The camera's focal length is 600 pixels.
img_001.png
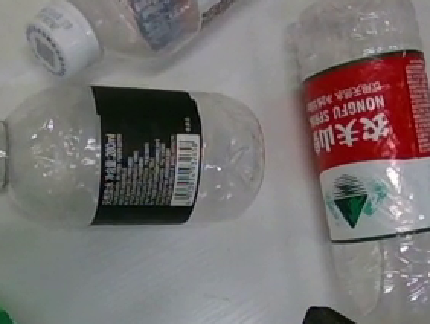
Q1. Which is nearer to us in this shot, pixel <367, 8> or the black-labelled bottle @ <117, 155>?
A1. the black-labelled bottle @ <117, 155>

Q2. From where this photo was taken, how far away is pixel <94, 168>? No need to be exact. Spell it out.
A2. nine inches

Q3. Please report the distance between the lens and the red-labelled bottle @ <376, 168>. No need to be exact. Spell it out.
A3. twelve inches

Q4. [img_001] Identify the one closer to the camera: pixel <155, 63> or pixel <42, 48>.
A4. pixel <42, 48>

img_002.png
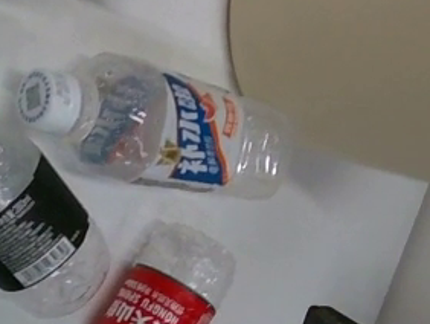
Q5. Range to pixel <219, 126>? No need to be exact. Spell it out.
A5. fourteen inches

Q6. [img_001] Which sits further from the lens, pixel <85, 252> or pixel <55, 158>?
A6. pixel <85, 252>

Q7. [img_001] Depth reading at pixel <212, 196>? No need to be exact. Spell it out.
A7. ten inches

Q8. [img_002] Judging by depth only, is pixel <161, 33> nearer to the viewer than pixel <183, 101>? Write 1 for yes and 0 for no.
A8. 0

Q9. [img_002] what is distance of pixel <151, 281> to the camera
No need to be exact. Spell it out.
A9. fifteen inches

